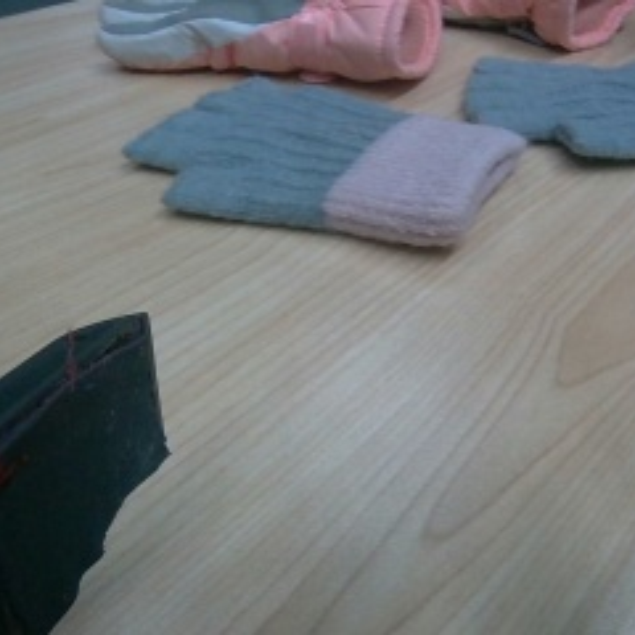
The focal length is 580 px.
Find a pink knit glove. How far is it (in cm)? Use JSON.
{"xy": [369, 41], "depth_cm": 28.0}
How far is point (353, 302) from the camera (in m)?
0.18
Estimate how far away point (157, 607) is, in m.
0.12
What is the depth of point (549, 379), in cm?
16.1
